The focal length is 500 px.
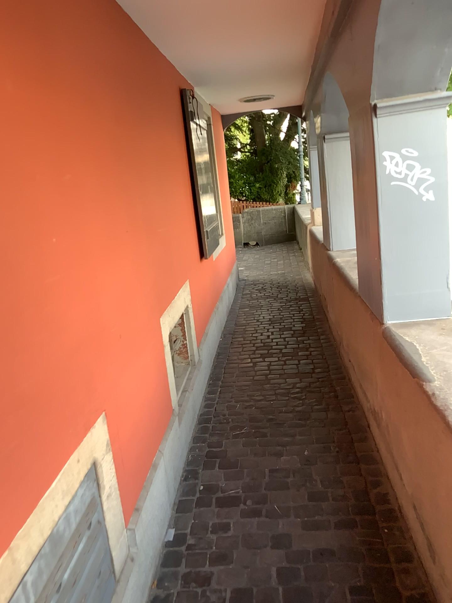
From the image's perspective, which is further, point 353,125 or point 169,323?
point 169,323

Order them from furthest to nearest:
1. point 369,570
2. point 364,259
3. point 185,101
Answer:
point 185,101 → point 364,259 → point 369,570

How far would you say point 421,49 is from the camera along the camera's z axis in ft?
5.93

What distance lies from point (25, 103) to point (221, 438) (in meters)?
2.08

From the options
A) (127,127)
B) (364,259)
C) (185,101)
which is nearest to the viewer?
(127,127)

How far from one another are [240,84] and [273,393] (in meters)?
2.68

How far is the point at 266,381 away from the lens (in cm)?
352

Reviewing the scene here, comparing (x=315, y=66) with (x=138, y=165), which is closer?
(x=138, y=165)

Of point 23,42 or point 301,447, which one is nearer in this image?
point 23,42

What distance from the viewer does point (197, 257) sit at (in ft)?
12.6

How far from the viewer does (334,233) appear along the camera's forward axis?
430 centimetres

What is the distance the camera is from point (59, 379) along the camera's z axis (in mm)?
1299

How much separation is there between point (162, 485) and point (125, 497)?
459 millimetres

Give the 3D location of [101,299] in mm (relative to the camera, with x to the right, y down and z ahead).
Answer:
(-419, -2, 1674)

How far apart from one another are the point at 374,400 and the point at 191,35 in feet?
7.14

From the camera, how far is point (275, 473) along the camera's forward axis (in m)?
2.44

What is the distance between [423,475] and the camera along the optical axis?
1.66m

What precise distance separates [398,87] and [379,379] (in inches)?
49.0

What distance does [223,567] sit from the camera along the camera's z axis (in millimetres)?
1896

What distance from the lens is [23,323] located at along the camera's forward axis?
1129mm

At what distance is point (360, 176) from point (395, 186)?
0.19 metres

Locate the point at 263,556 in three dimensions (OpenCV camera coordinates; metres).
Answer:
(0.14, 0.98, 1.93)

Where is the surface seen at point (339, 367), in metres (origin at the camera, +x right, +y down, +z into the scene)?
(0.81, 0.49, 3.61)
